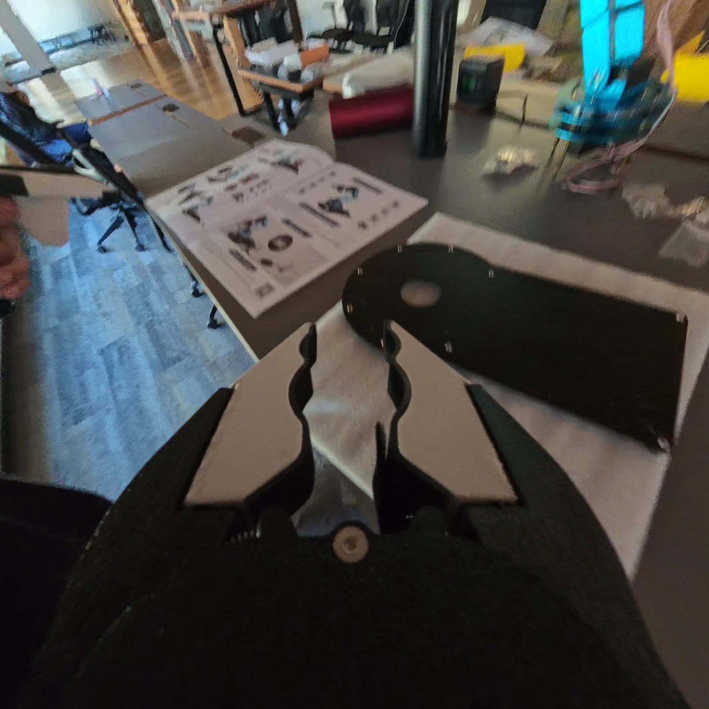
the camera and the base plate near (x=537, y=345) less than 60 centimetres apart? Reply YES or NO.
YES
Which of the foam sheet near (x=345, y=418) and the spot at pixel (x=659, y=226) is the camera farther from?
That would be the spot at pixel (x=659, y=226).
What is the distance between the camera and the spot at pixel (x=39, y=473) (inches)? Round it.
Looks like 57 inches.
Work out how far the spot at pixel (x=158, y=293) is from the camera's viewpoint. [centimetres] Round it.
Close to 217 centimetres.
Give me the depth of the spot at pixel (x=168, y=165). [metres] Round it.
Roughly 1.53 metres.
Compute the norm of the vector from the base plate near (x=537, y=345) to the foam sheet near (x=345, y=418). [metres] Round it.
Just about 0.17 metres.
